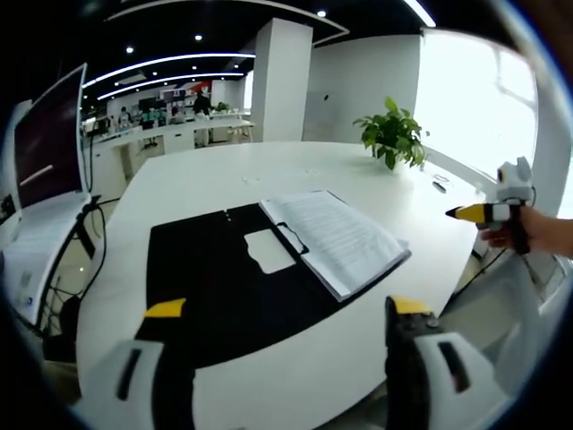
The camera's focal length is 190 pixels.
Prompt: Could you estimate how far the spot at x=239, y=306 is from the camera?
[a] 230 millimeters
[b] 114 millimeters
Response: a

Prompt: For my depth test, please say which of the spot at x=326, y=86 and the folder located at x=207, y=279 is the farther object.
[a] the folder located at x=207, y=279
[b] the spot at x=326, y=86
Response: b

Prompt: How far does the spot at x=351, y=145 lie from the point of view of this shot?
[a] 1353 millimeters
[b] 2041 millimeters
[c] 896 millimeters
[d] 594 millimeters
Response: a

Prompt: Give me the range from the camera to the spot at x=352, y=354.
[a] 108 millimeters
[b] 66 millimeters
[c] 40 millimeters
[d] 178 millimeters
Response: d

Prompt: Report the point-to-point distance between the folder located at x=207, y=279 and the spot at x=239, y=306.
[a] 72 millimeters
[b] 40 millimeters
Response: a

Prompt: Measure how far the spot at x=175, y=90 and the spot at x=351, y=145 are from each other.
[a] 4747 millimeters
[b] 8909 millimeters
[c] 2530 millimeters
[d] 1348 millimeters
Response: a

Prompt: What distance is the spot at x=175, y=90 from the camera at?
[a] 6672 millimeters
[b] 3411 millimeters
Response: b

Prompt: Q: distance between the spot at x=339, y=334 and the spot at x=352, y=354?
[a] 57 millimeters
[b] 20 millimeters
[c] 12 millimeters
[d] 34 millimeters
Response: d

